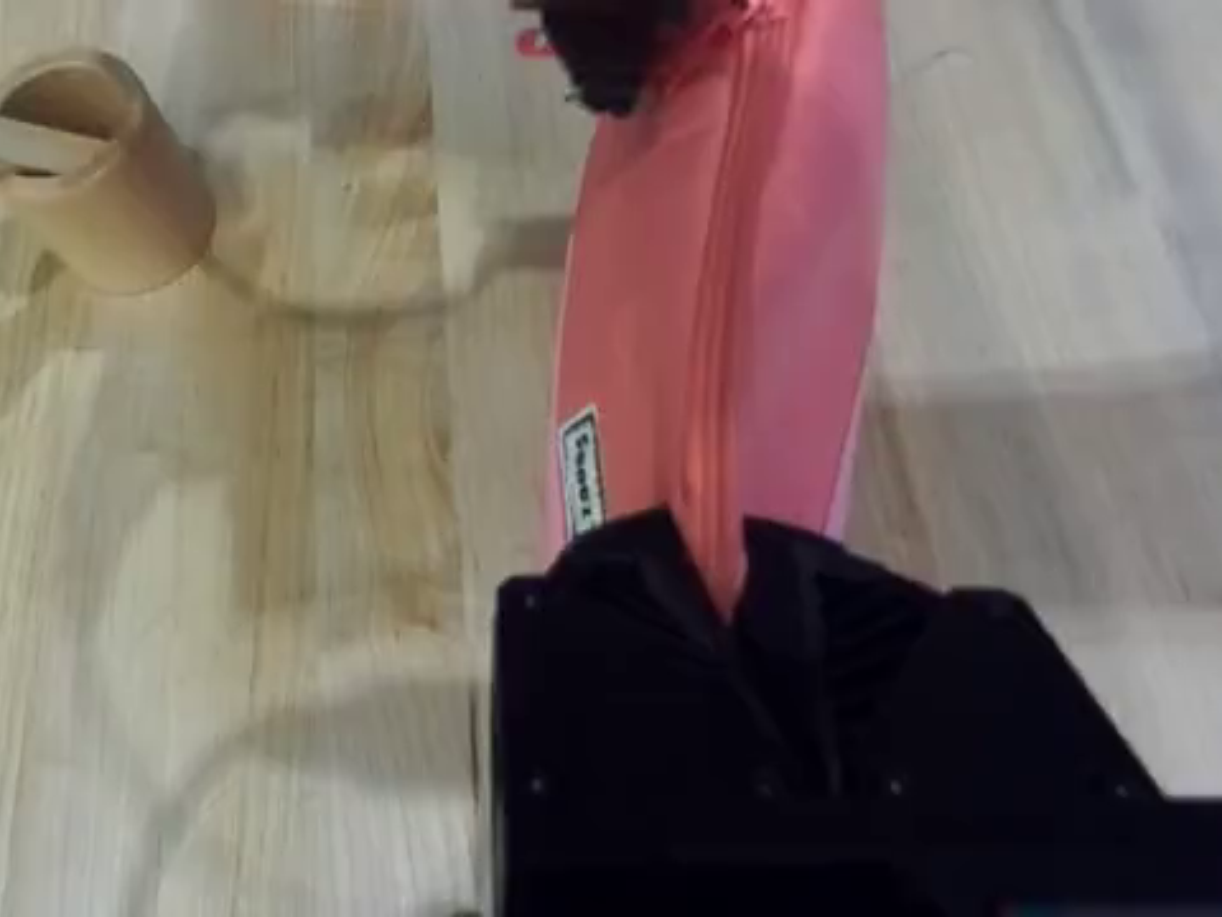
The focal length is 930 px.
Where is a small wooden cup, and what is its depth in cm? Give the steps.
Pixel: (118, 215)
Endpoints: (23, 223), (169, 125)
Span in the image = sqrt((169 - 23)^2 + (223 - 125)^2) = 176 px
Physical span ≈ 5.6 cm
Distance = focal length * physical span / span in the image = 930 * 5.6 / 176 = 29.6 cm
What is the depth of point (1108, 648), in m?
0.252
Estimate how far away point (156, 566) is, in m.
0.296
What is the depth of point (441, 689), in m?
0.270
